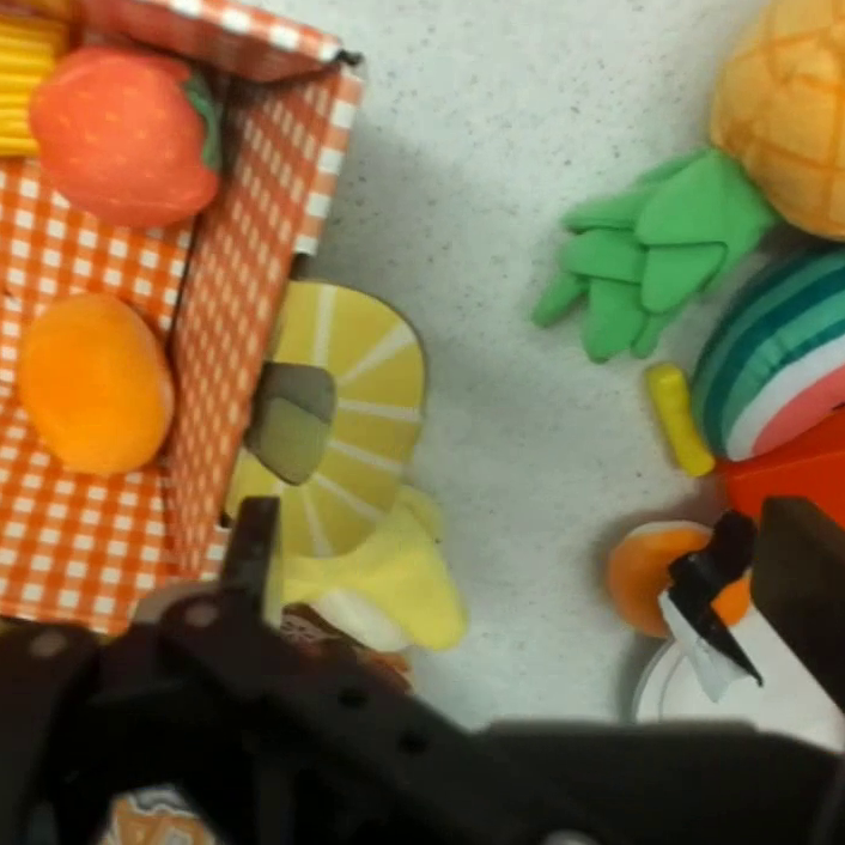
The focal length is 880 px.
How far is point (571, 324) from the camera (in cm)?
33.6
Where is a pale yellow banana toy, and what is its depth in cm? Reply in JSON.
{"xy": [405, 579], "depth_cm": 31.3}
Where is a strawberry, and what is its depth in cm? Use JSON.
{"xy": [123, 134], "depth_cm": 23.4}
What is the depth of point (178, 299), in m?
0.306
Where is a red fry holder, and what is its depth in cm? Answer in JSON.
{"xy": [842, 470], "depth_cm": 34.3}
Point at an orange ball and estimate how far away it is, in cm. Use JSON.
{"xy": [637, 579], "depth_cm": 36.4}
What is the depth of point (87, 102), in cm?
23.2
